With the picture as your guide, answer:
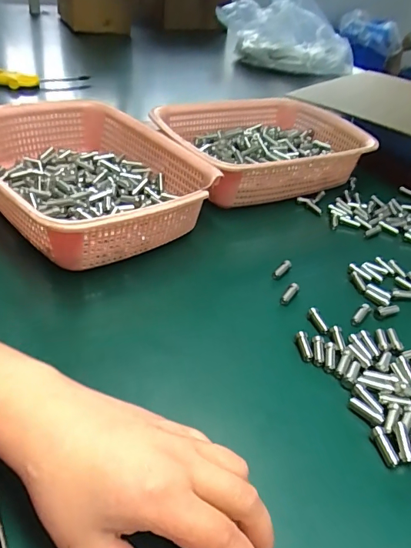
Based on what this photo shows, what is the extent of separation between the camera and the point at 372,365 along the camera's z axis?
1.196 feet

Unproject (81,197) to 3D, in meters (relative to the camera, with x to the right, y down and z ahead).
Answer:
(-0.136, -0.083, 0.470)

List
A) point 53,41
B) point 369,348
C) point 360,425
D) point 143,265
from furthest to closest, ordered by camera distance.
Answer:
point 53,41 → point 143,265 → point 369,348 → point 360,425

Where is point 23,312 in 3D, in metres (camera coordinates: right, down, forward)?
(-0.170, 0.036, 0.403)

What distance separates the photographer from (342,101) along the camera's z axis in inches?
33.63

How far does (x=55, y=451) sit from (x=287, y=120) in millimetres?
655

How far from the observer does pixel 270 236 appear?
1.711 ft

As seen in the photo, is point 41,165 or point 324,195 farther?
point 324,195

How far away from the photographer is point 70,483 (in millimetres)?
205

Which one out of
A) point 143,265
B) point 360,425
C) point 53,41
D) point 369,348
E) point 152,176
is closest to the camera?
point 360,425

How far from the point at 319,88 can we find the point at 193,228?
50.6cm

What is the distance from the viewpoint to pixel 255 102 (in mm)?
702

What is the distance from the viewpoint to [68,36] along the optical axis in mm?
1277

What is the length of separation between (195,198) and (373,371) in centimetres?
22.7

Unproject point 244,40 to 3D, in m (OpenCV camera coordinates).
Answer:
(0.107, -0.641, 1.182)

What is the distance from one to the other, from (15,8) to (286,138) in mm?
1295

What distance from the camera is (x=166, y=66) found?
115.9cm

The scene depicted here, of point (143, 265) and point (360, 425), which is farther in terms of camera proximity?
point (143, 265)

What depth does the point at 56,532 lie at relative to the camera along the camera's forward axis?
0.673ft

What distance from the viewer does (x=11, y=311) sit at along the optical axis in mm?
402

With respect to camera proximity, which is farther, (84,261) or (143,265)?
(143,265)

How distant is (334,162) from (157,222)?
0.936ft

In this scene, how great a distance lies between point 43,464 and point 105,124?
19.24 inches
